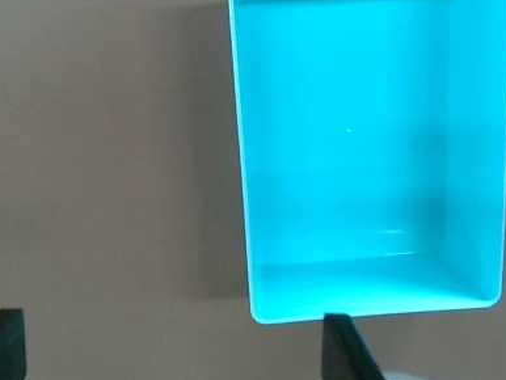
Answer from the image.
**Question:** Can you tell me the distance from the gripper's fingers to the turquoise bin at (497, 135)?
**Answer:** Estimated at 414 millimetres.

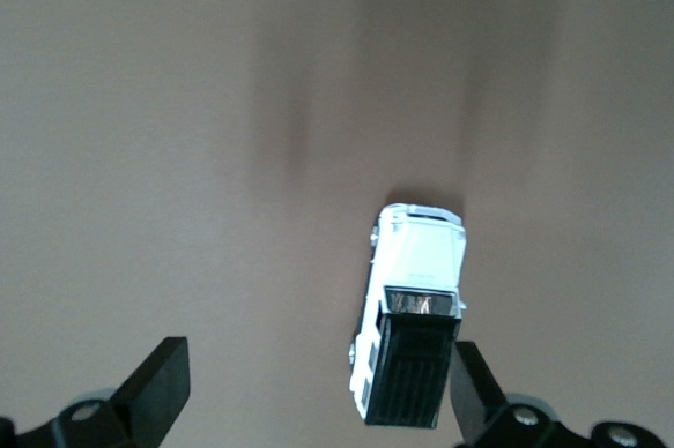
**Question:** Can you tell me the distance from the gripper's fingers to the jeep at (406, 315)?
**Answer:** Estimated at 87 millimetres.

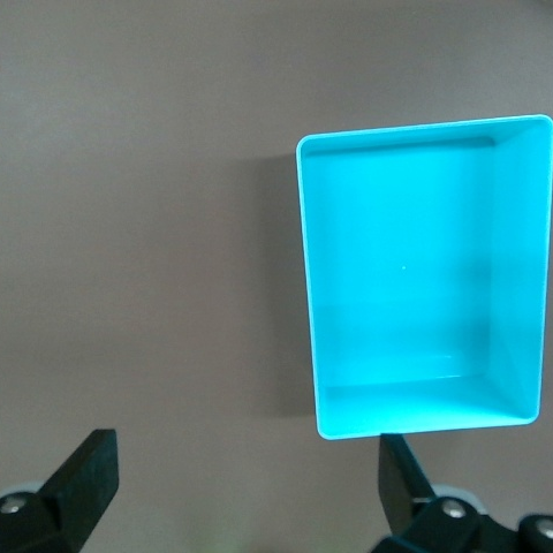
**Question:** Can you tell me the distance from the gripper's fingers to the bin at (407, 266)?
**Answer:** Estimated at 423 millimetres.

